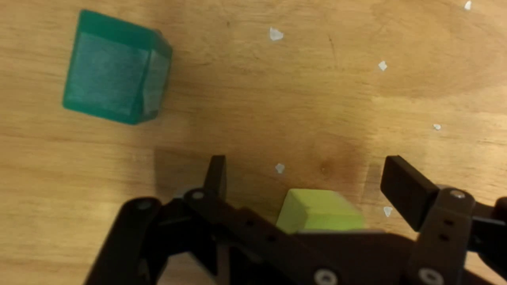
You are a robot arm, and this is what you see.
The physical width of the green block located at column 113, row 71 comes out to 43 millimeters.
